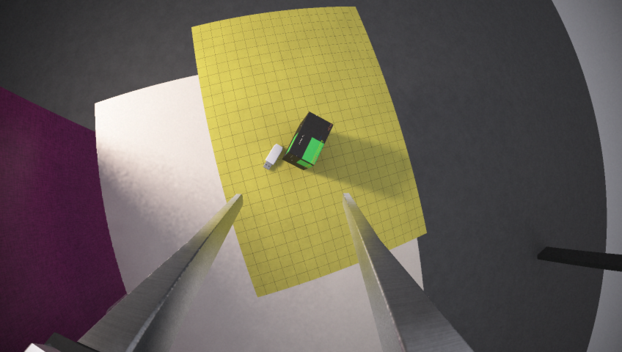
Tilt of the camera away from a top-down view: 14°
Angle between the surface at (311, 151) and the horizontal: 0°
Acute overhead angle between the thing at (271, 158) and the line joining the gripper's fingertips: 59°
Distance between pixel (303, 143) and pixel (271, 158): 9cm
